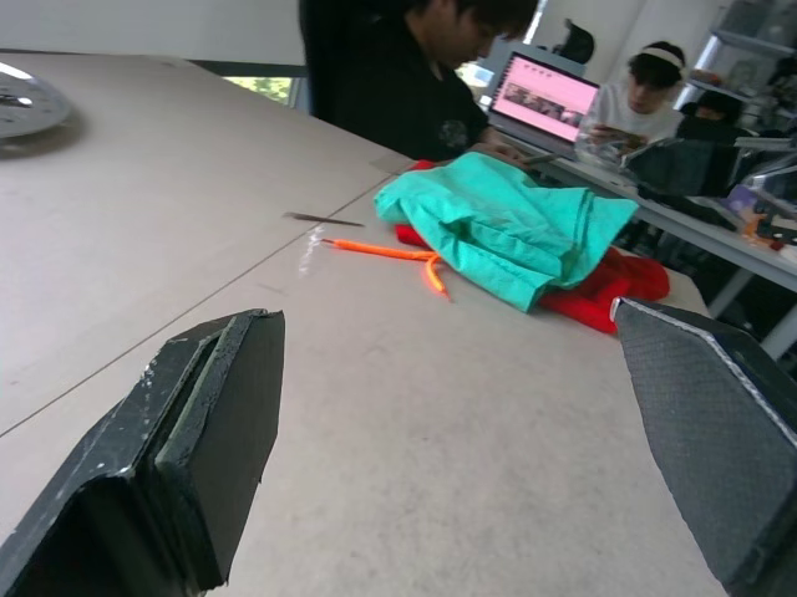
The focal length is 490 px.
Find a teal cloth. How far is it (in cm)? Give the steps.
Position in the image: (518, 236)
Endpoints: (379, 194), (598, 262)
Span in the image = sqrt((598 - 379)**2 + (262 - 194)**2) = 229 px
Actual span ~ 19.5 cm
Depth = focal length * actual span / span in the image = 490 * 19.5 / 229 = 41.7 cm
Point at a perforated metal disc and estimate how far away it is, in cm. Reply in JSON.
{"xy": [31, 106], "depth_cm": 39.5}
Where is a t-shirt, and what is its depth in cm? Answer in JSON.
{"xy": [391, 100], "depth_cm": 89.3}
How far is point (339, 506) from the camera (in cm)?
19.2
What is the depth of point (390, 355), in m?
0.28
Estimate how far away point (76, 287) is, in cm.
25.1
